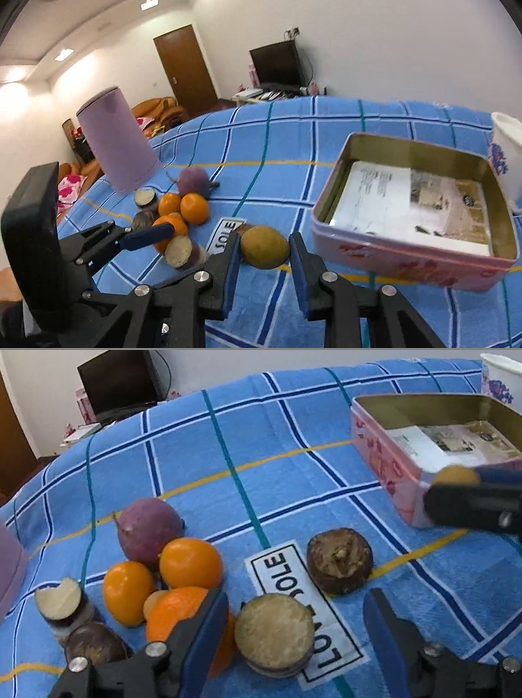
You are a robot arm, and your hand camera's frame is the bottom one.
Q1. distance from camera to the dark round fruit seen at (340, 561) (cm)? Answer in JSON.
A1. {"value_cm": 15.4}

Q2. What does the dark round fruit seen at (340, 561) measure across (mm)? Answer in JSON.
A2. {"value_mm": 38}

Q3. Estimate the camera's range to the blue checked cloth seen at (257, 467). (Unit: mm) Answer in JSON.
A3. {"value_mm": 267}

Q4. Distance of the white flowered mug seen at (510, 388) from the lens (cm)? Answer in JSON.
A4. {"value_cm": 24.5}

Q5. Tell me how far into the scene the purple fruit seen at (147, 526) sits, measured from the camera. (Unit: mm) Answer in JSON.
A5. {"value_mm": 163}

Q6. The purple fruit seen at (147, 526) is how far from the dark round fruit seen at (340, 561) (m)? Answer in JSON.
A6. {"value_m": 0.121}

